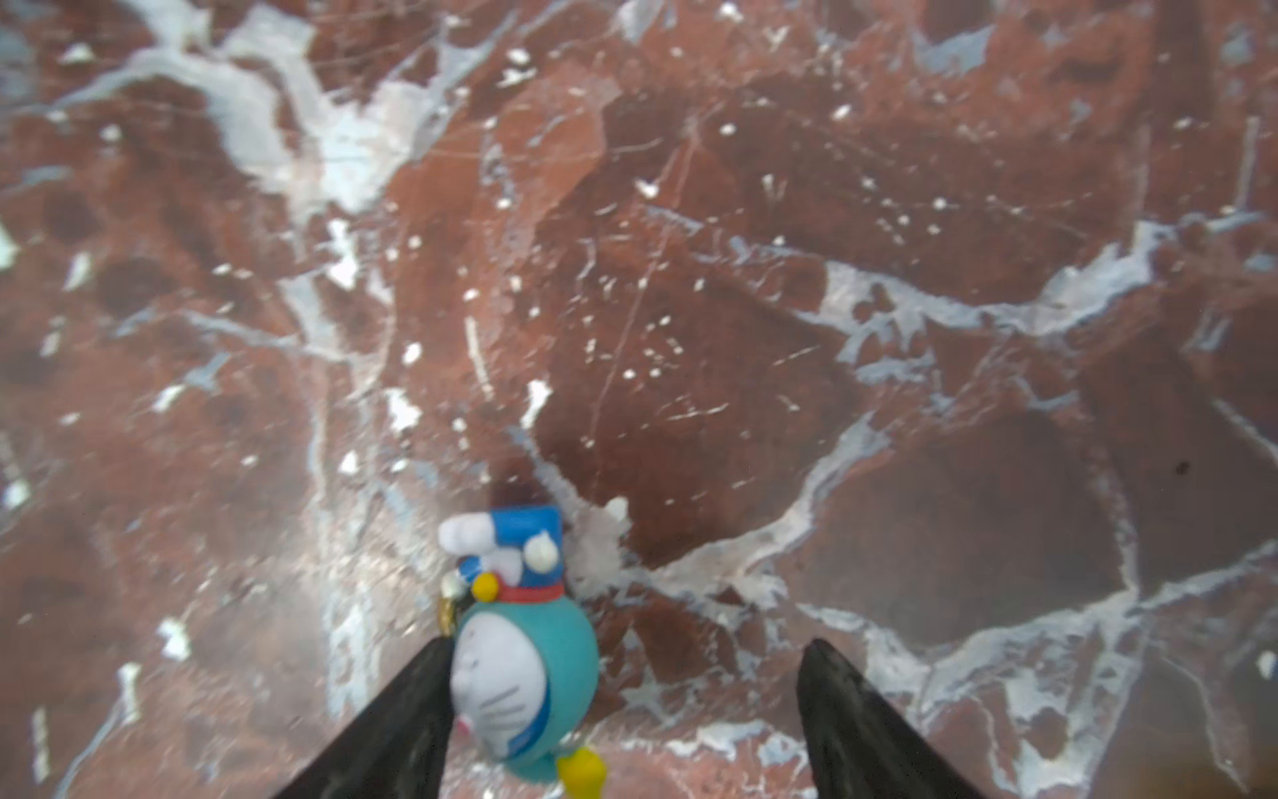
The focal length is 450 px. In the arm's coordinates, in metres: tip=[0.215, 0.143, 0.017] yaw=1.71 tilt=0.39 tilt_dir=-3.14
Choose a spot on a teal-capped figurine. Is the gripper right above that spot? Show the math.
Teal-capped figurine: at (512, 697)
Where the gripper would land: (615, 628)
Gap right in the picture ≈ -0.020 m
Gap up in the picture ≈ 0.001 m
Picture right, in the arm's axes = (cos(yaw), sin(yaw)) = (cos(1.71), sin(1.71)) = (-0.139, 0.990)
Picture up, in the arm's axes = (-sin(yaw), cos(yaw)) = (-0.990, -0.139)
Move = gap right * picture right + gap up * picture up = -0.020 * (-0.139, 0.990) + 0.001 * (-0.990, -0.139) = (0.002, -0.020) m
New position = tip + move = (0.215, 0.143) + (0.002, -0.020) = (0.217, 0.123) m
Length of the move = sqrt(0.002^2 + (-0.020)^2) = 0.02010 m
Lined up (within 0.02 m)? 0.02010 >= 0.02, so no
